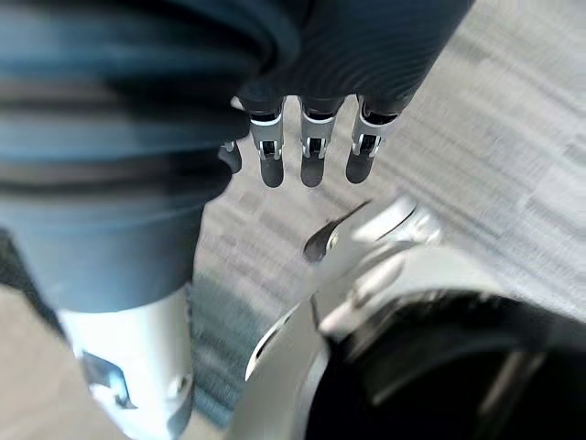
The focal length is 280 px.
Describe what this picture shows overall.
A close-up view shows dark, mechanical-looking fingers with silver joints and dark tips near the top. White and black robot-like parts fill much of the lower half. Behind them is a grey, streaky floor surface.
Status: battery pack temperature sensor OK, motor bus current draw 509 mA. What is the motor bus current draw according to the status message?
The motor bus current draw is 509 mA.
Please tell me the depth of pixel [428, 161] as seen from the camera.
About 57.1 centimetres
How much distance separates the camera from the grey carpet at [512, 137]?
About 55.7 centimetres
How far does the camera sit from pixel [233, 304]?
About 61.0 centimetres
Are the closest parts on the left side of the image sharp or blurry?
Blurry
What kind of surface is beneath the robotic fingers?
A grey, streaky floor
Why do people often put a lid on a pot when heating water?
A lid traps heat and steam, so the water boils faster.
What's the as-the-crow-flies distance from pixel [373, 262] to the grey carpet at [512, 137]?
About 62.2 centimetres
